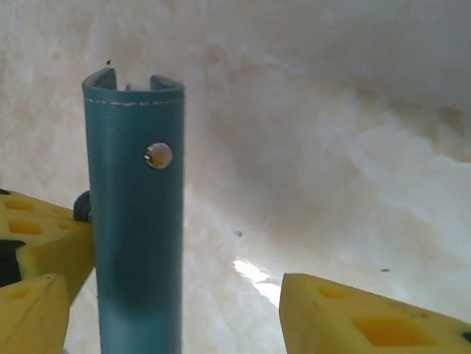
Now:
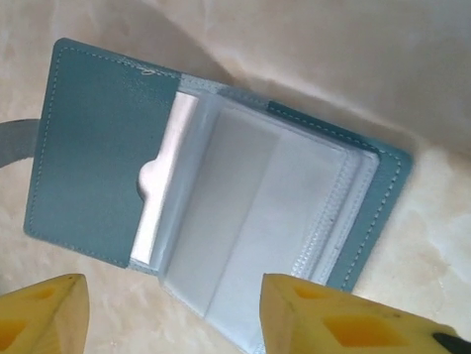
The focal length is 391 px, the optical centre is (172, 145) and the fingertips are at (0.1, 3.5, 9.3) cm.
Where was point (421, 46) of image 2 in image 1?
[337, 21]
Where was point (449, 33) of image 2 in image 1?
[354, 11]
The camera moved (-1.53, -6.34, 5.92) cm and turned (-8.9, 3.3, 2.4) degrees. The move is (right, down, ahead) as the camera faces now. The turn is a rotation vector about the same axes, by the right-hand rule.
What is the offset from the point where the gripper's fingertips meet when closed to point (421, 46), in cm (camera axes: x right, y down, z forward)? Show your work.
Match in image 1: (337, 21)
Lens distortion: small
Corrected for the turn = (337, 21) rotated by (8.9, -3.3, -2.4) degrees = (314, -53)
Disparity in x = 314 − 421 = -107 px
Pixels from centre = 314 − 172 = 142 px
Depth = (focal length × move right − pixels from centre × move ahead) / disparity = (391 × (-1.53) − 142 × 5.92) / (-107) = (-598.23 − 840.64) / (-107) = -1438.87 / (-107) = 13.4 cm
Right of the camera = (x − centre x) × depth / focal length = (421 − 172) × 13.4 / 391 = 8.5 cm
Down from the camera = (y − centre y) × depth / focal length = (46 − 145) × 13.4 / 391 = -3.4 cm
Offset = (right, down, depth) − fingertips = (8.5, -3.4, 13.4) − (0.1, 3.5, 9.3) = (8.4, -6.9, 4.1) cm
Between the fingers? no
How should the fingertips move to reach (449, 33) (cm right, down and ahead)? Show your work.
Match in image 1: (354, 11)
Lens distortion: small
Corrected for the turn = (354, 11) rotated by (8.9, -3.3, -2.4) degrees = (332, -64)
Disparity in x = 332 − 449 = -117 px
Pixels from centre = 332 − 172 = 160 px
Depth = (focal length × move right − pixels from centre × move ahead) / disparity = (391 × (-1.53) − 160 × 5.92) / (-117) = (-598.23 − 947.2) / (-117) = -1545.43 / (-117) = 13.2 cm
Right of the camera = (x − centre x) × depth / focal length = (449 − 172) × 13.2 / 391 = 9.4 cm
Down from the camera = (y − centre y) × depth / focal length = (33 − 145) × 13.2 / 391 = -3.8 cm
Offset = (right, down, depth) − fingertips = (9.4, -3.8, 13.2) − (0.1, 3.5, 9.3) = (9.3, -7.3, 3.9) cm
Between the fingers? no
